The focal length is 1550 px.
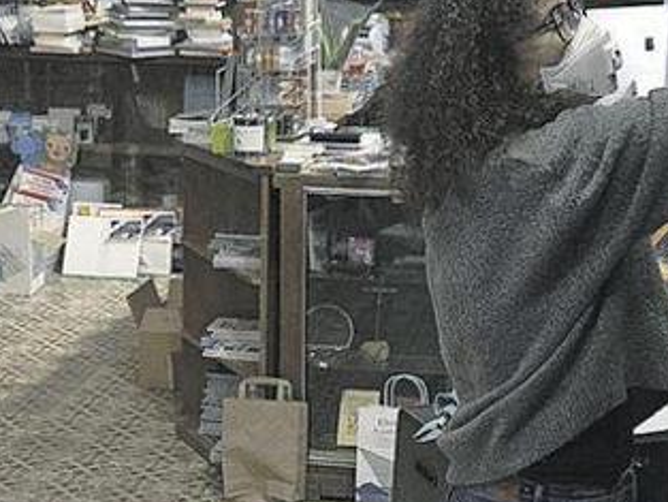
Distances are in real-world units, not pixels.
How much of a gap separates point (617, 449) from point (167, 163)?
654cm

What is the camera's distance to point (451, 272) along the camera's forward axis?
2244 mm

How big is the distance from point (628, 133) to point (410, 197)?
322mm

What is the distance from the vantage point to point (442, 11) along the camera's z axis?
228cm

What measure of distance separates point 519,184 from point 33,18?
21.8ft

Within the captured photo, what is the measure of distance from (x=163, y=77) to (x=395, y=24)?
1305 millimetres

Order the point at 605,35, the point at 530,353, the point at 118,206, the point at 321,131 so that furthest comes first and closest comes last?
1. the point at 118,206
2. the point at 321,131
3. the point at 605,35
4. the point at 530,353

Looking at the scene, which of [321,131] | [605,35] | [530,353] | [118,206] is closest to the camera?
[530,353]

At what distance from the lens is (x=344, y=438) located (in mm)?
5023

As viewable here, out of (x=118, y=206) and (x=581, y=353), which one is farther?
(x=118, y=206)

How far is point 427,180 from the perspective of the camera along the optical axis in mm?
2208

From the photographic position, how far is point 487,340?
2.23 m

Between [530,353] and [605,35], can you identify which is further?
[605,35]

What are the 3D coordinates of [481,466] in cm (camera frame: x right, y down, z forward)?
(21, 31, 227)

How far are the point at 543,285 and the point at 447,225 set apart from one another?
0.16 meters

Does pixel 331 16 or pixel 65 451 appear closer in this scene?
pixel 65 451

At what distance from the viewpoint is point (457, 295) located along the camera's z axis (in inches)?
88.3

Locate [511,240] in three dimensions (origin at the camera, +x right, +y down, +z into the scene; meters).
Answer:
(0.24, -0.01, 2.17)

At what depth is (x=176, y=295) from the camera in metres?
6.43

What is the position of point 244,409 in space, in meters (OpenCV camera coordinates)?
(-0.29, 0.50, 4.95)

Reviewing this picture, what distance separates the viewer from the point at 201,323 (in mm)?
5564

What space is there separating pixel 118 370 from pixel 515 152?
434 cm

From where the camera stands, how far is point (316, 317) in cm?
510
